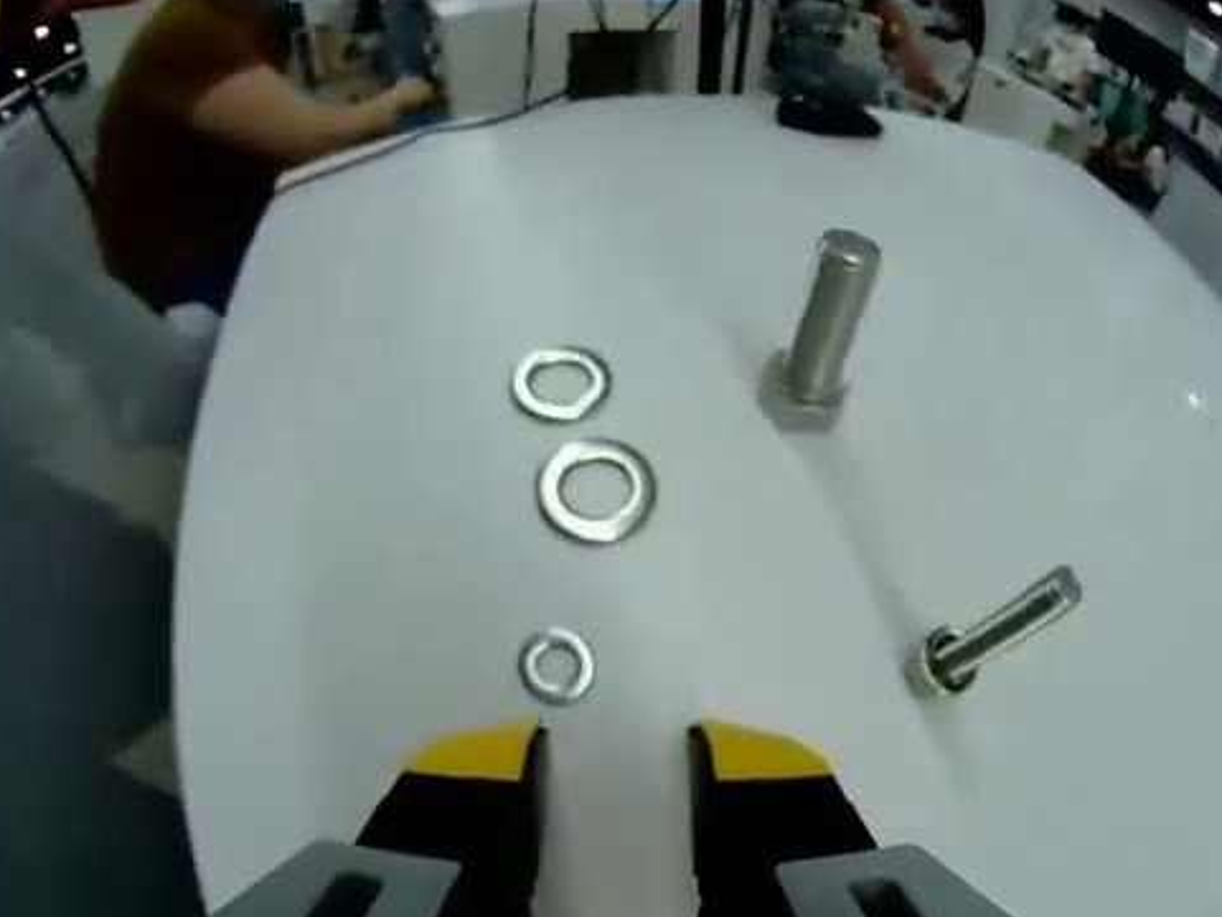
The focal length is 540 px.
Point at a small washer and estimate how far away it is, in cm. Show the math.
Location: (542, 359)
Opposite edges: (511, 386), (608, 386)
Size in the image = 608 - 511 = 97 px
Actual size ~ 3.4 cm
Depth = focal length * actual size / size in the image = 540 * 3.4 / 97 = 18.9 cm
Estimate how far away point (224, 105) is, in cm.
35.9
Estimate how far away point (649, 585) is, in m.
0.147
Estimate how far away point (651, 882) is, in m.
0.103
